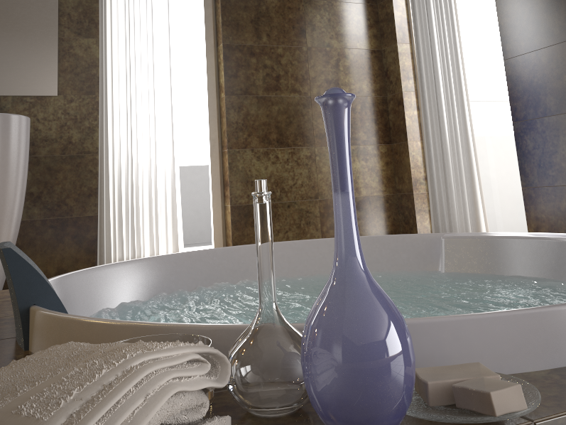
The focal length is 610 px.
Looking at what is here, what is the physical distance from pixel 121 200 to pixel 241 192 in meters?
0.77

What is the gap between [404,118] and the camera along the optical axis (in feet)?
14.2

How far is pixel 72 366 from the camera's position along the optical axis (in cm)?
76

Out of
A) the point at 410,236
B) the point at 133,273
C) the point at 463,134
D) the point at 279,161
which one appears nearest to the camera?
the point at 133,273

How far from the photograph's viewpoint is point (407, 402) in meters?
0.76

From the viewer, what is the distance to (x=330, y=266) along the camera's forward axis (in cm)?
264

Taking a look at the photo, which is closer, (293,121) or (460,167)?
(460,167)

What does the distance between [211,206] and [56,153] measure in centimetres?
104

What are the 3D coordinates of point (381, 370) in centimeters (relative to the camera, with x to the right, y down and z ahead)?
(11, 17, 73)

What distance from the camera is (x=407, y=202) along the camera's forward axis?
4.43m

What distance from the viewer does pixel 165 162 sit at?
3.82 metres

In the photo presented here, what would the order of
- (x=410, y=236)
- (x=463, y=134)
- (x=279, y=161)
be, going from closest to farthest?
1. (x=410, y=236)
2. (x=463, y=134)
3. (x=279, y=161)

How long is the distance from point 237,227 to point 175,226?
0.42 meters

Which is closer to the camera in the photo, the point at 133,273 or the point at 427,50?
the point at 133,273

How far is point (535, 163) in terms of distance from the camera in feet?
10.9

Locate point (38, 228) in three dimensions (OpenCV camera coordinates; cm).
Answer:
(-138, 8, 357)

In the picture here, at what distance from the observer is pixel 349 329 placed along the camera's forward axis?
741 millimetres

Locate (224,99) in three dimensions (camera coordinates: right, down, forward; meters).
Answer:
(-0.39, -0.74, 4.02)

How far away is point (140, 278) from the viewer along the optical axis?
2270mm

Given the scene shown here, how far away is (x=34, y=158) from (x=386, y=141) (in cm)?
240

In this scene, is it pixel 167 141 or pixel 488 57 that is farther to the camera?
pixel 488 57

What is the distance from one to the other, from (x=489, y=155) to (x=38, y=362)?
13.0 ft

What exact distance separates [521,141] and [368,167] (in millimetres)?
1268
